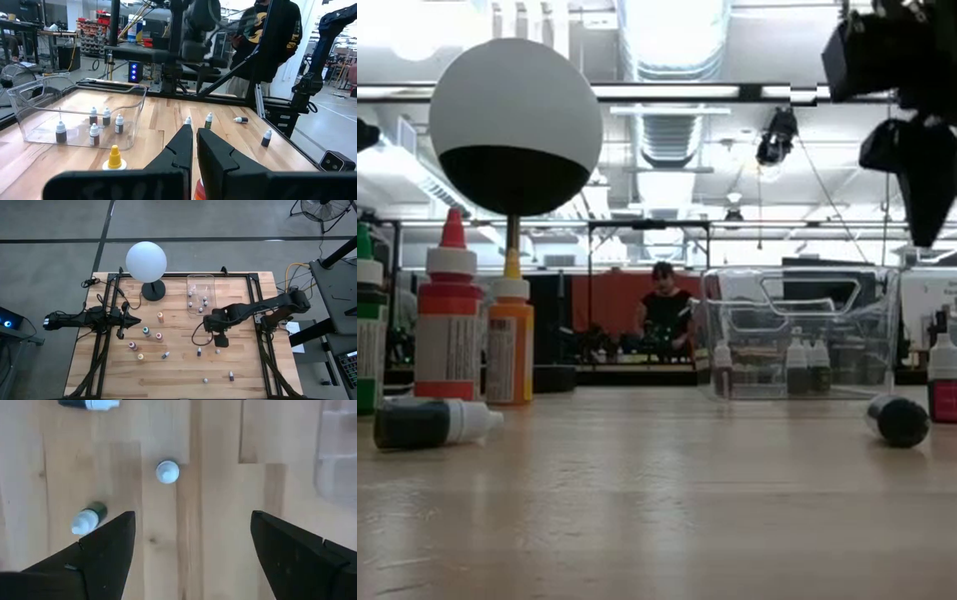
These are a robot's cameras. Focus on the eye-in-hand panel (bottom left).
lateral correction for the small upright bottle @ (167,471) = left
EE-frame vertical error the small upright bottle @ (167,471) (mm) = 4 up
